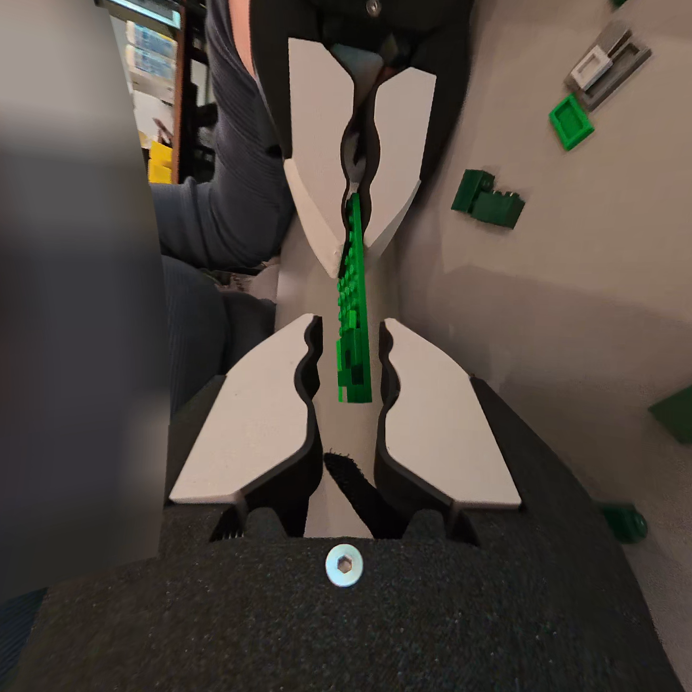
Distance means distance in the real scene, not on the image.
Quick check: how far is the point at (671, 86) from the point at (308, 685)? about 15.0 centimetres
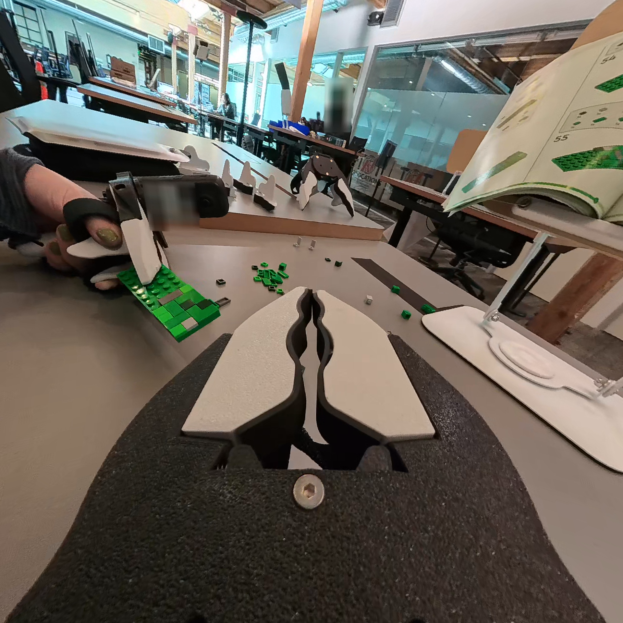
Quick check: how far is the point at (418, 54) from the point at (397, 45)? about 36.3 centimetres
